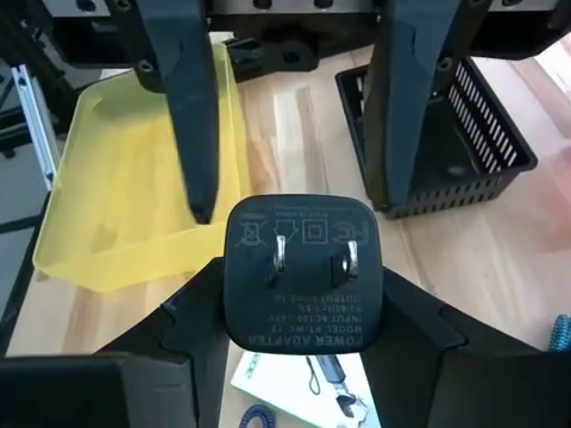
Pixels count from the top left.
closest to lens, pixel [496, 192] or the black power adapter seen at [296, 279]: The black power adapter seen at [296, 279].
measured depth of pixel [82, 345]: 32.6 cm.
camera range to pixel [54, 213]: 33.5 cm.
